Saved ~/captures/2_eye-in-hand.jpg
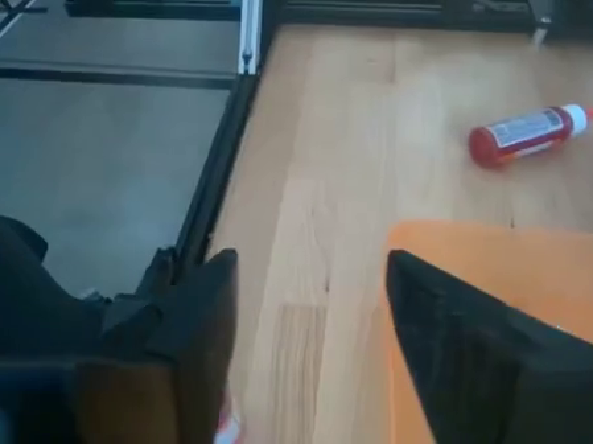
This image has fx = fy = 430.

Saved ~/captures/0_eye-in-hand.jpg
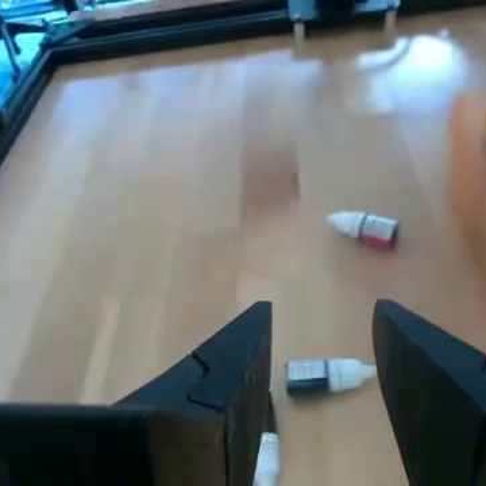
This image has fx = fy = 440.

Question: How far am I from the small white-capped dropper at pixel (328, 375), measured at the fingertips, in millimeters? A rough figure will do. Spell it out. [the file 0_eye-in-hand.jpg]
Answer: one hundred thirty-two millimetres

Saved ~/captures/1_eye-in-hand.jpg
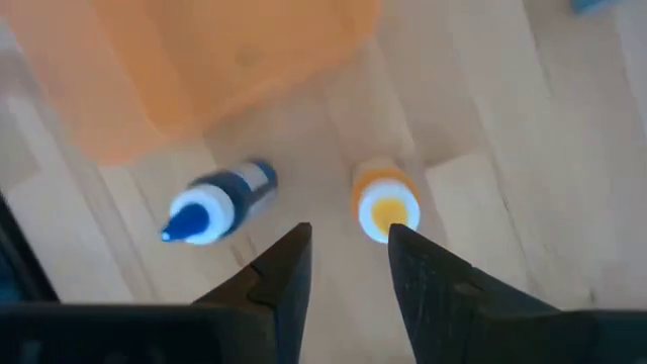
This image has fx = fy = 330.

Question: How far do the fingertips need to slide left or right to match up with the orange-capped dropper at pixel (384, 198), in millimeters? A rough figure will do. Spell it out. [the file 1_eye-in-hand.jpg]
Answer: right by sixteen millimetres

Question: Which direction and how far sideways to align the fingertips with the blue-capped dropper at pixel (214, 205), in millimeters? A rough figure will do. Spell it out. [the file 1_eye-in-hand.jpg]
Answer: left by sixty-two millimetres

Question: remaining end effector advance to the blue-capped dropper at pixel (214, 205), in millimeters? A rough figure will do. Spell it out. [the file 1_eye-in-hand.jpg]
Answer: forty-four millimetres

